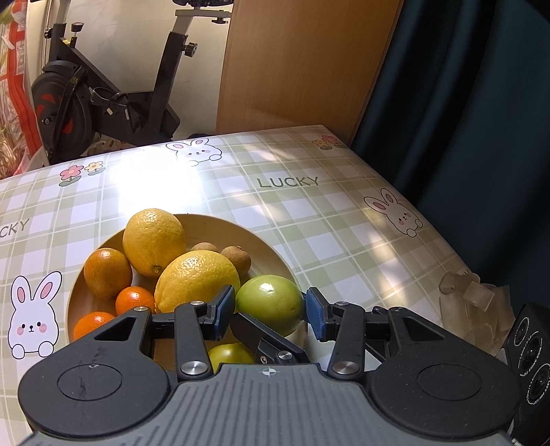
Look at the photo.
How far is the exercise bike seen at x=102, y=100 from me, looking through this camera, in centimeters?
roughly 55.5 cm
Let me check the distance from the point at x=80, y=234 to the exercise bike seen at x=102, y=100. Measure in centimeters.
roughly 59.2 cm
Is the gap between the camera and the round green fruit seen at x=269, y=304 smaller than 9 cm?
no
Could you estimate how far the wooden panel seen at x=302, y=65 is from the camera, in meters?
roughly 0.414 m
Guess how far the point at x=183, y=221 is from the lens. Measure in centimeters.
roughly 23.0 cm
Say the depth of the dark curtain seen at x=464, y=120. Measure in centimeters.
roughly 28.3 cm
